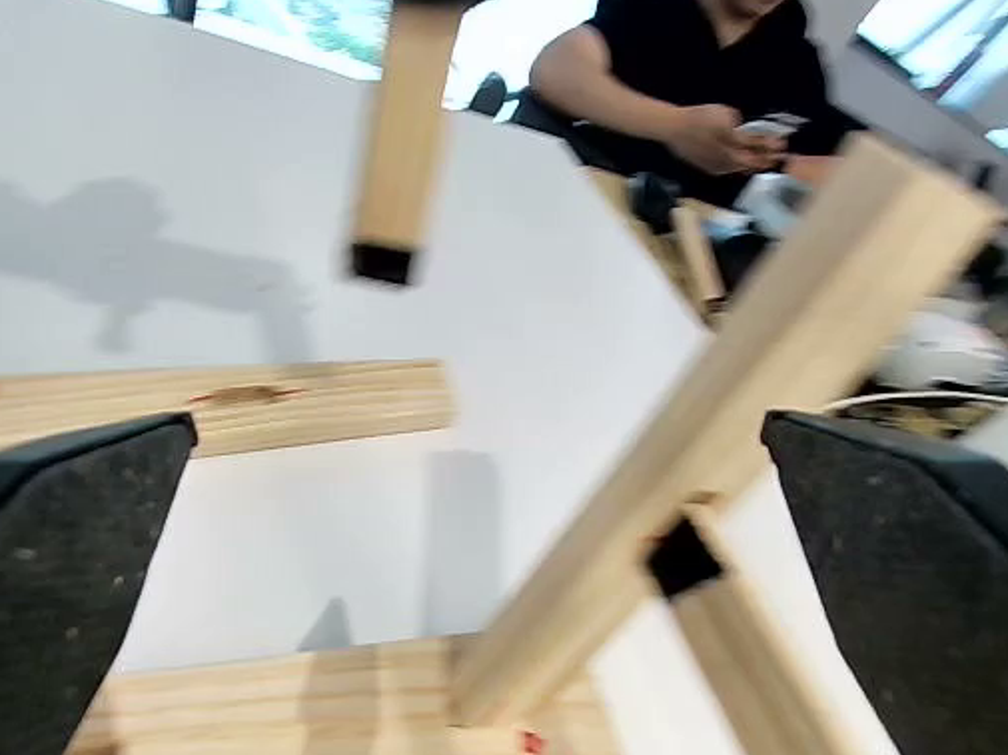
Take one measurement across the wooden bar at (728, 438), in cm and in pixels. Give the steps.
Real size ~ 19.8 cm
Edge pixels: (517, 715), (934, 169)
Size in pixels = sqrt((934 - 517)**2 + (715 - 169)**2) = 687 px
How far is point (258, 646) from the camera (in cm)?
22.3
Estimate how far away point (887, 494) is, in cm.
6.9
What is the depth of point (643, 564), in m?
0.174
